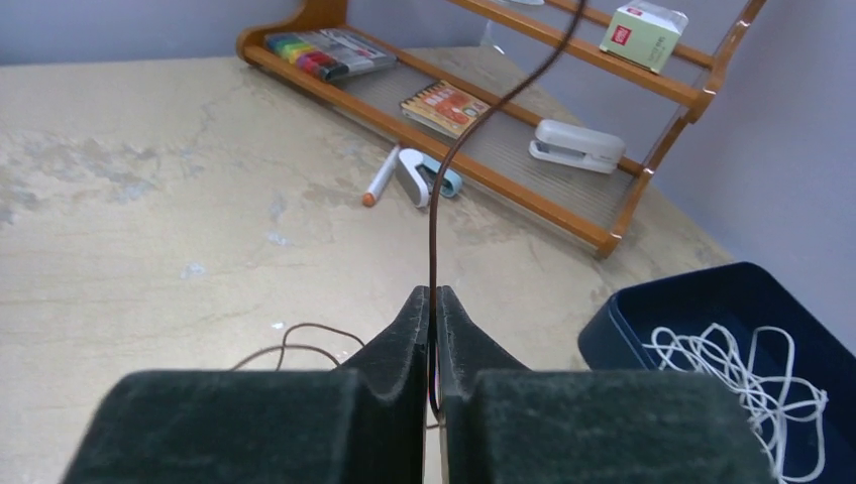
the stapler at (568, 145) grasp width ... 42 mm
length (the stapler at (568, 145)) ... 103 mm
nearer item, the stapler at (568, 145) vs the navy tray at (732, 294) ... the navy tray
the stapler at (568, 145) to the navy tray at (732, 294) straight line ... 221 mm
